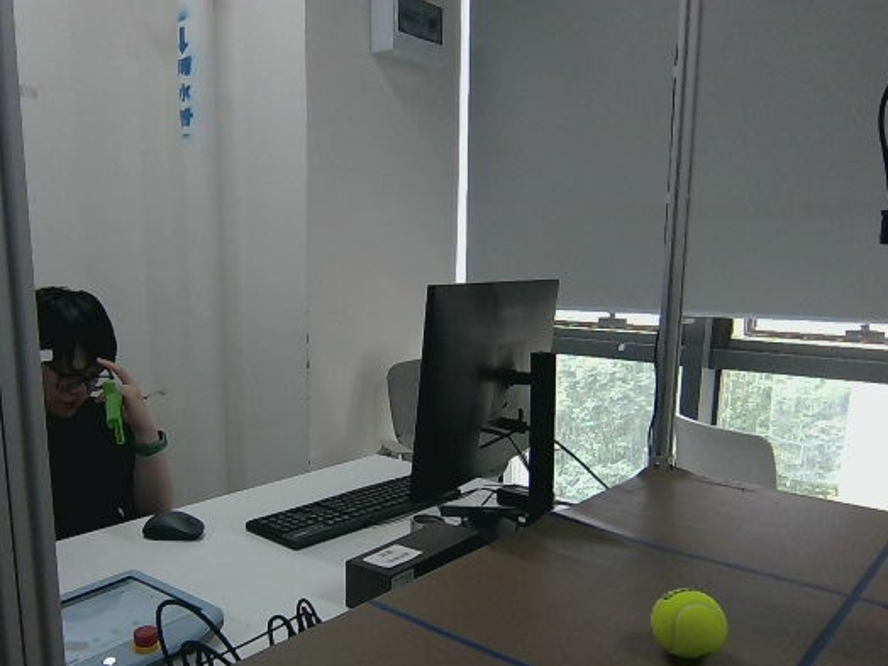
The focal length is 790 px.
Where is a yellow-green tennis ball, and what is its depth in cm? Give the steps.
Position in the image: (688, 626)
Opposite edges: (689, 588), (689, 658)
Apparent span = 658 - 588 = 70 px
Real span: about 6.5 cm
Depth = focal length * real span / apparent span = 790 * 6.5 / 70 = 73.4 cm
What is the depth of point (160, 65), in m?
2.615
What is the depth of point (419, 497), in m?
1.134
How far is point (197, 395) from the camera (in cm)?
275.7
